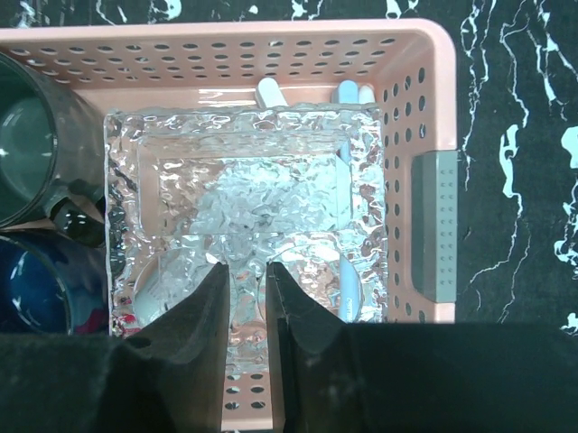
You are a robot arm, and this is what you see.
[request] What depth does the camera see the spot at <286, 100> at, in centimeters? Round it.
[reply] 27cm
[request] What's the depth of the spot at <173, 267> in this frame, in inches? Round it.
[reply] 6in
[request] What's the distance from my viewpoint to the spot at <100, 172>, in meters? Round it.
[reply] 0.24m
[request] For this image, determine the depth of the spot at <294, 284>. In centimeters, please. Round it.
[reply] 12cm
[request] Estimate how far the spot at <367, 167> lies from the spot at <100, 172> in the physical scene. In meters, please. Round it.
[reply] 0.17m
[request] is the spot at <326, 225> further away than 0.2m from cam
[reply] no
